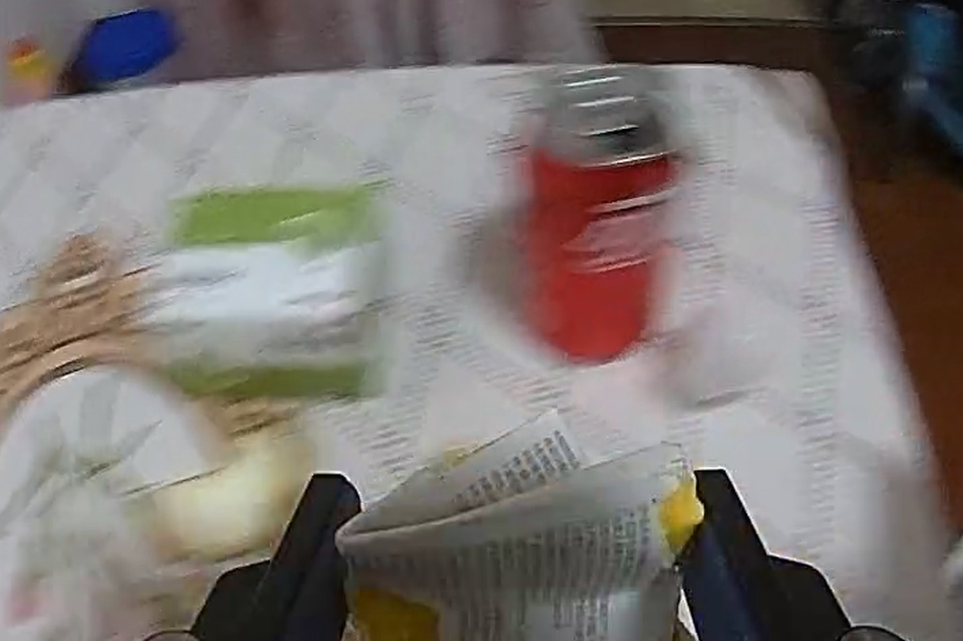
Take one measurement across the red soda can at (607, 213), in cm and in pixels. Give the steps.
True size ≈ 5.1 cm
Opposite edges: (526, 211), (664, 215)
Size in pixels = √((664 − 526)² + (215 − 211)²) = 138 px
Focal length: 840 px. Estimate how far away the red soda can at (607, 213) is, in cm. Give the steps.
Depth = focal length × true size ÷ size in pixels = 840 × 5.1 ÷ 138 = 31.0 cm
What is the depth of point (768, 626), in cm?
8.0
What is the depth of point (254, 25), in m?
1.005
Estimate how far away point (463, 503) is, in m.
0.115
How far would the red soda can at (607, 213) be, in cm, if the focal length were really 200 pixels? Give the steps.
Depth = focal length × true size ÷ size in pixels = 200 × 5.1 ÷ 138 = 7.4 cm
